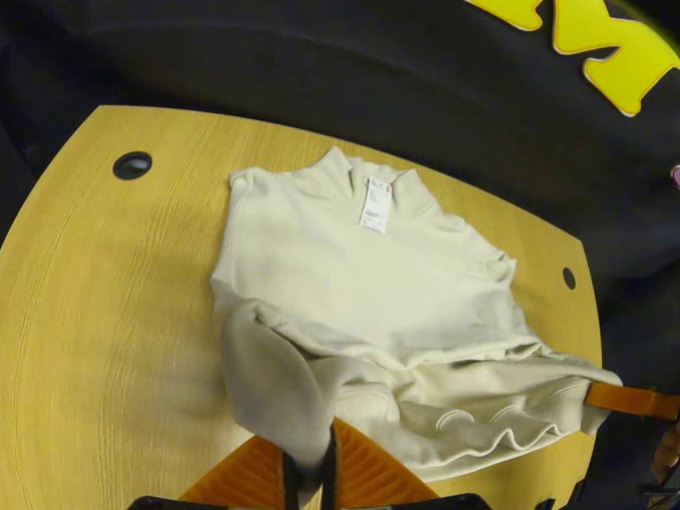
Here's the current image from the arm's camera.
The estimated depth of the spot at pixel <473, 131> from the camera is 414 mm.
Relative to the camera, the spot at pixel <184, 457> sits at a depth of 207 mm.
The spot at pixel <406, 310> lies at a distance from the spot at pixel <152, 333> of about 276 mm.
Relative to the camera, the spot at pixel <524, 100> sits at a depth of 339 mm.
In this image, the depth of the spot at pixel <152, 333> is roughly 253 mm.
Looking through the camera, the spot at pixel <406, 310> is about 365 mm away.
The z-distance from the camera to the spot at pixel <315, 228> is 370 mm.
